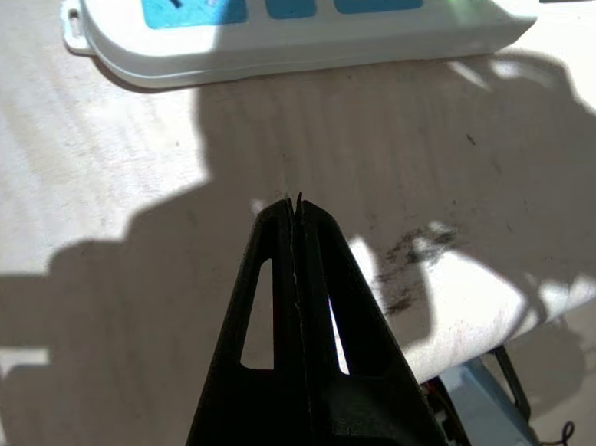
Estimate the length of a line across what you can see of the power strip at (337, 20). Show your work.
Real size ~ 20.8 cm
Edges: (62, 20), (535, 20)
Size in the image = 535 - 62 = 473 px
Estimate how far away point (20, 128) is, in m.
0.19
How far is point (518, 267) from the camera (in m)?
0.25
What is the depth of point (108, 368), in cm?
18.9
